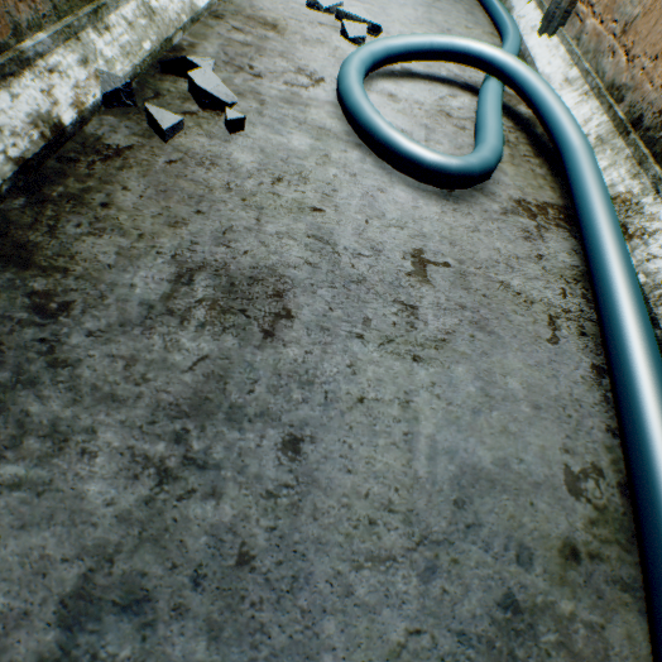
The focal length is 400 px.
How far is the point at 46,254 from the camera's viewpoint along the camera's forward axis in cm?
78

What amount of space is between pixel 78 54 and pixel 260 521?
1.21 meters

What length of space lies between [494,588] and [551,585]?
0.10m

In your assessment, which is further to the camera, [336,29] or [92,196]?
[336,29]

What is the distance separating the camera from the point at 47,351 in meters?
0.68

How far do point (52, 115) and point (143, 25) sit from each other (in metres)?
0.55

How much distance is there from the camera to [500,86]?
1.57 metres

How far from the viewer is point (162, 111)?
3.44 feet

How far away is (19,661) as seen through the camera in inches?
18.6

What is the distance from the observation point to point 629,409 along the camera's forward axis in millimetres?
763

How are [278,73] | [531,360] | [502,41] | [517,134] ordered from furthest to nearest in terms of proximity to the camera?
[502,41] > [517,134] > [278,73] > [531,360]

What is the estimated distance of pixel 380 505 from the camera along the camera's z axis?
2.12 feet

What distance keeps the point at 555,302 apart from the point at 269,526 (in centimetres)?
85

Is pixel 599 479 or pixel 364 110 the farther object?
pixel 364 110

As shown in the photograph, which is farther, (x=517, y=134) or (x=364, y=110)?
(x=517, y=134)

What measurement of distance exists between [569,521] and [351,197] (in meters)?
0.86

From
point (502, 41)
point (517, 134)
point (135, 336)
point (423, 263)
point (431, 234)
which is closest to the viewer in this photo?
point (135, 336)

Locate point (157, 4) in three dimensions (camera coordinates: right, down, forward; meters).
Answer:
(-0.58, -1.10, 1.31)

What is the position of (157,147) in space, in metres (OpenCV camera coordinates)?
(-0.46, -0.48, 1.04)

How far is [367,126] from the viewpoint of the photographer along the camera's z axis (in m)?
1.18

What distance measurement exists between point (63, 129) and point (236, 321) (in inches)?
26.7

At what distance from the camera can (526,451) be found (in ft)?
2.47

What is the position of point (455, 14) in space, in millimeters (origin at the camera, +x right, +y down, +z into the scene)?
(746, -1897, 2327)
